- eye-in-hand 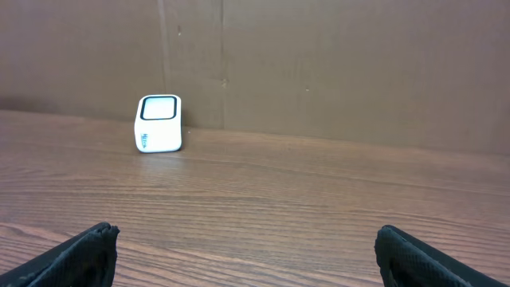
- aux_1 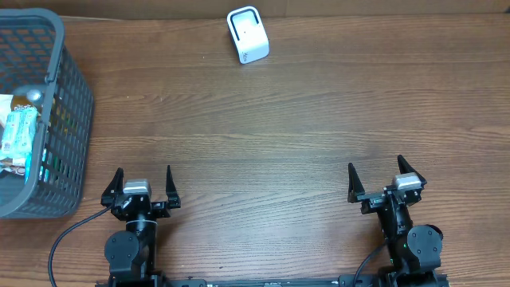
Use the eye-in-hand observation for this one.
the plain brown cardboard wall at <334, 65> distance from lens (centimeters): 54.9
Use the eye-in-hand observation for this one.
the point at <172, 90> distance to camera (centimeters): 63.5
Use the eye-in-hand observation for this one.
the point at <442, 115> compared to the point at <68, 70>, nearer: point at <442, 115>
